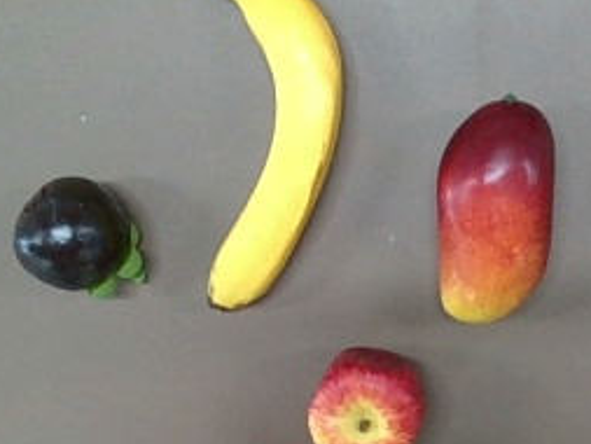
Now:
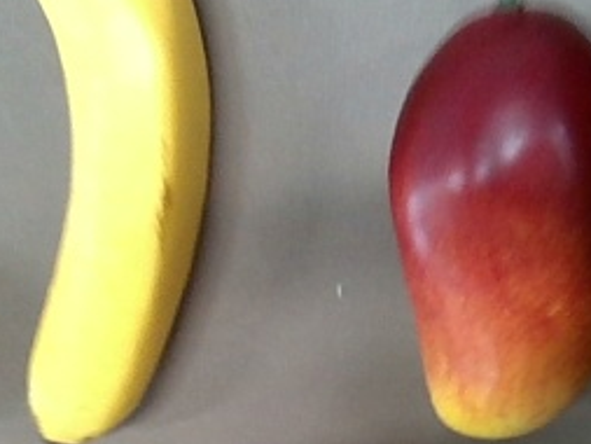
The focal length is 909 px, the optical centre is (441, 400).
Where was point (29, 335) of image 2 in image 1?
[203, 245]
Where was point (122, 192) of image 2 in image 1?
[295, 167]
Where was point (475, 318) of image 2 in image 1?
[475, 250]
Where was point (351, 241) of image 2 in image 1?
[403, 212]
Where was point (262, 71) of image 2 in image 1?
[369, 114]
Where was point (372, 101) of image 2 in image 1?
[426, 138]
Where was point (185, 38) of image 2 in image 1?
[338, 93]
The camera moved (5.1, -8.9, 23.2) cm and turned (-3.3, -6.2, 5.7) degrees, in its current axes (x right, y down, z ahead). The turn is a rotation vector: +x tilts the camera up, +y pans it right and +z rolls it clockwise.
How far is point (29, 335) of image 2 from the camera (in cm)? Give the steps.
In image 1: (203, 245)
Lens distortion: small
Without the rotation = (203, 245) rotated by (3.3, 6.2, -5.7) degrees = (287, 214)
Disparity in x = 287 - 29 = 258 px
Pixels from centre = 287 - 441 = -154 px
Depth = (focal length * move right - pixels from centre * move ahead) / disparity = (909 * 5.1 - (-154) * 23.2) / 258 = (4635.9 - (-3572.8)) / 258 = 8208.7 / 258 = 31.8 cm
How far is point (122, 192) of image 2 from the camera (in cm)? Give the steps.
In image 1: (295, 167)
Lens distortion: small
Without the rotation = (295, 167) rotated by (3.3, 6.2, -5.7) degrees = (368, 125)
Disparity in x = 368 - 122 = 246 px
Pixels from centre = 368 - 441 = -73 px
Depth = (focal length * move right - pixels from centre * move ahead) / disparity = (909 * 5.1 - (-73) * 23.2) / 246 = (4635.9 - (-1693.6)) / 246 = 6329.5 / 246 = 25.7 cm
